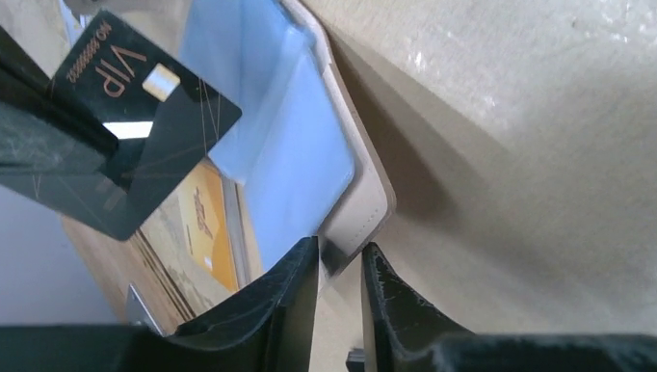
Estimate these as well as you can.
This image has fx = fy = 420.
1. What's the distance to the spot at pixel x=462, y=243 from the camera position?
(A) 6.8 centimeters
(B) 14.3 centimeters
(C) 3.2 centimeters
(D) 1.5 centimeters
B
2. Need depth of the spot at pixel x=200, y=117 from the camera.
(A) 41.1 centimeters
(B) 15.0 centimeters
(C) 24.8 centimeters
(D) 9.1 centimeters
B
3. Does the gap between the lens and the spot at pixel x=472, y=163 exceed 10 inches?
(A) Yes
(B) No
B
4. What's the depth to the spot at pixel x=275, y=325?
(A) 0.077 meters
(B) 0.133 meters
A
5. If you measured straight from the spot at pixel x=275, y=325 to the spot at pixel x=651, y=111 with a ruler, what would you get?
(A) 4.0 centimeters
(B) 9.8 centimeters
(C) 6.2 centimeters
B
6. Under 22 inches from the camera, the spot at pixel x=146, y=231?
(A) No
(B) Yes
B
